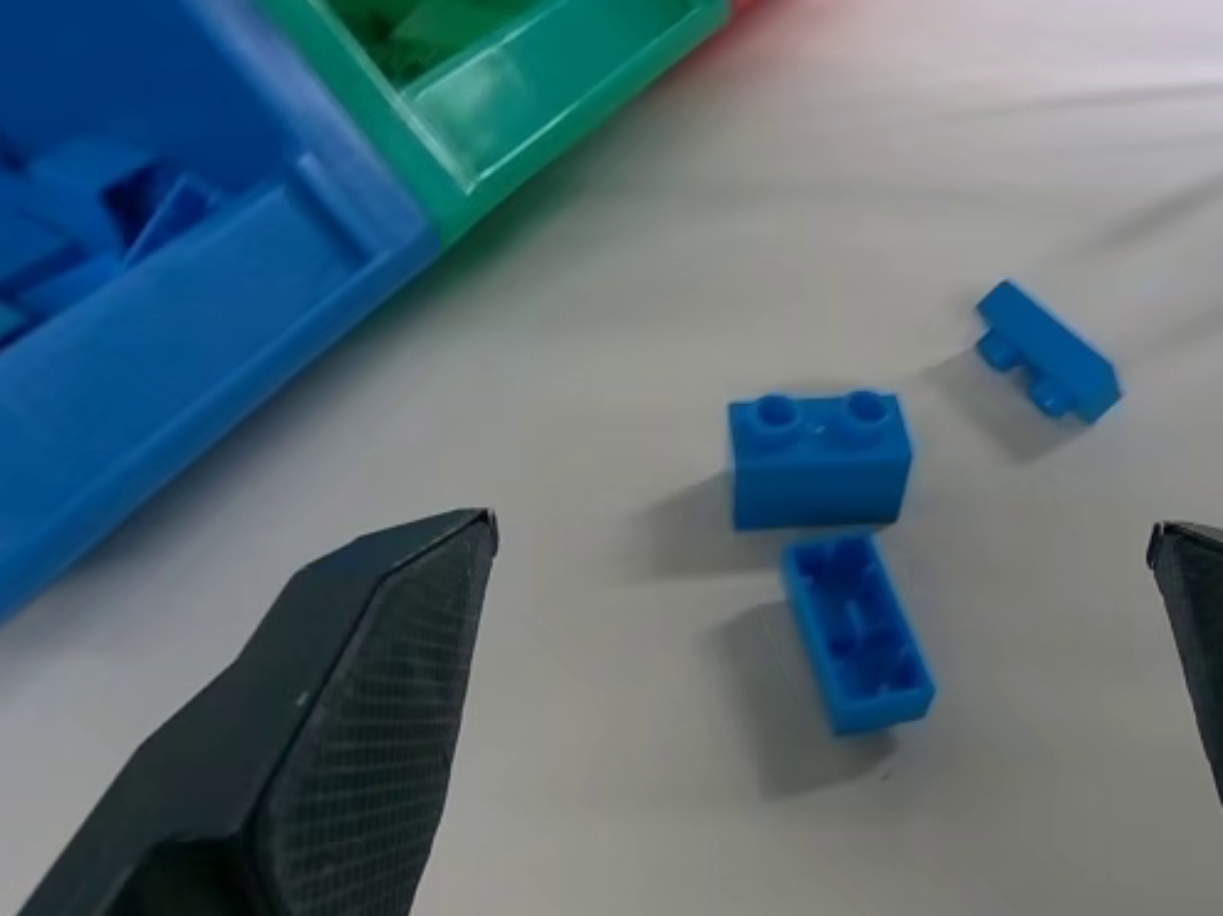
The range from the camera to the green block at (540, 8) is 0.233 m.
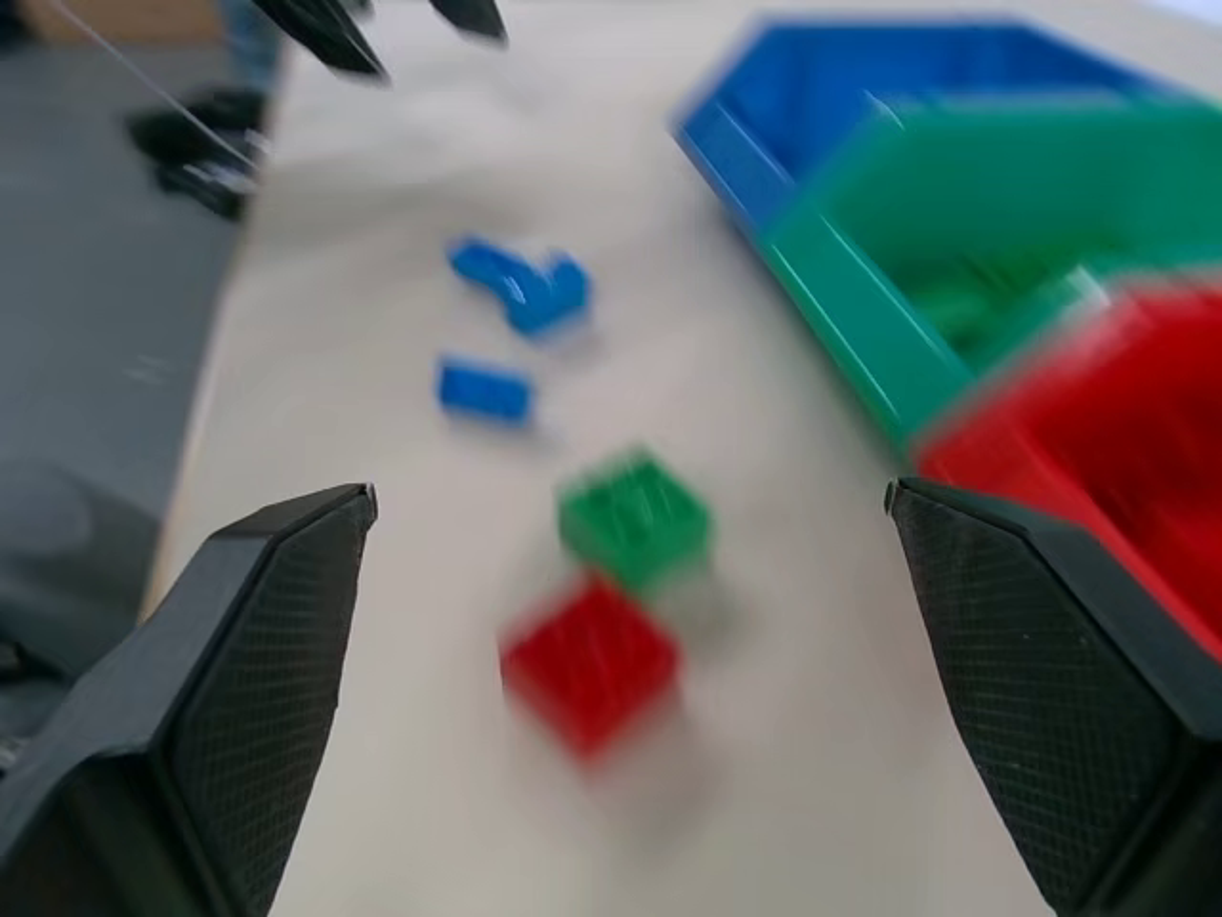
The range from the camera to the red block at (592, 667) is 0.165 m.
